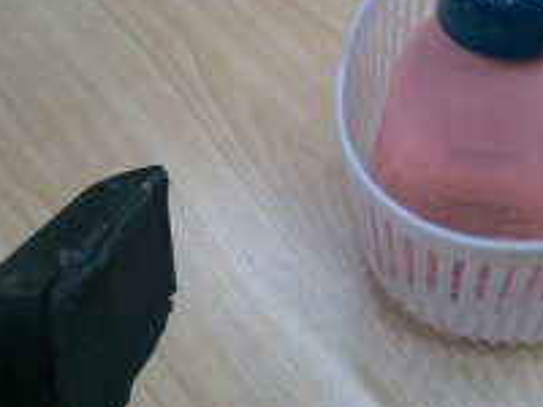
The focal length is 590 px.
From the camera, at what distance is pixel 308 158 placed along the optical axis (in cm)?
28.0

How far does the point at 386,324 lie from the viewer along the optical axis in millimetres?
230

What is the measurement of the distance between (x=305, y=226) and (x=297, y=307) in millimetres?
37

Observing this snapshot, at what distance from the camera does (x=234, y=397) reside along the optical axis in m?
0.225

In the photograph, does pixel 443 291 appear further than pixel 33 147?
No

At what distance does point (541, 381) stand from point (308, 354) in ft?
0.284

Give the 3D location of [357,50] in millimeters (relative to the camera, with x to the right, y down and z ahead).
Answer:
(28, -49, 185)

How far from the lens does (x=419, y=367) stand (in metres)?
0.219

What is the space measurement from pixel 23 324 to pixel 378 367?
175 mm

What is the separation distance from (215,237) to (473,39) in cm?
15.3

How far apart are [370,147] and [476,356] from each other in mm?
90

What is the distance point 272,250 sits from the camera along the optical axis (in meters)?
0.255

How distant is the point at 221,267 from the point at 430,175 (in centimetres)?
11.4

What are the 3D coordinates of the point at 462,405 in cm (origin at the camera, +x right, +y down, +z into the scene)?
(6.9, 7.2, 20.9)

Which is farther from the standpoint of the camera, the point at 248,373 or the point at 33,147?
the point at 33,147

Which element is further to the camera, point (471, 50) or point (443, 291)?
point (443, 291)

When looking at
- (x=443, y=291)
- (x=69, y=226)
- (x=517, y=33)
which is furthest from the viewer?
(x=443, y=291)

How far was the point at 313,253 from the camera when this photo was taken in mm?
252

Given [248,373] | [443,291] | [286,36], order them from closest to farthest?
[443,291]
[248,373]
[286,36]

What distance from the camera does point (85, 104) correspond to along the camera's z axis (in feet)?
1.054

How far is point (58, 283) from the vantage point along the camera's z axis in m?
0.068

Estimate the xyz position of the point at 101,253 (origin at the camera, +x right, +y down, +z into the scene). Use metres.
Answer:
(-0.020, 0.006, 0.075)

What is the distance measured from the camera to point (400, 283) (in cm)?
19.9
